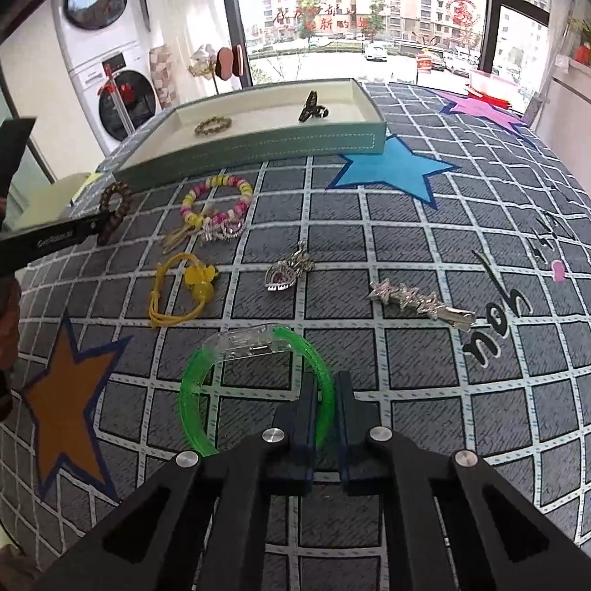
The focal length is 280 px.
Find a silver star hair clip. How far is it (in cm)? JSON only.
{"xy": [405, 296], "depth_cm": 14.8}
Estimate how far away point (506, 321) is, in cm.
14.4
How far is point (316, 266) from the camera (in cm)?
17.0
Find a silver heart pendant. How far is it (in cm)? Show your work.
Position in the image: (281, 276)
Edges: (265, 276), (297, 276)
Size in pixels = 297 - 265 = 32 px
Real size ~ 2.0 cm
Depth = focal length * real size / size in pixels = 280 * 2.0 / 32 = 17.5 cm
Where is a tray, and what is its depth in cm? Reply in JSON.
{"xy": [266, 130], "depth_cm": 20.9}
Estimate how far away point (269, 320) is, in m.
0.15
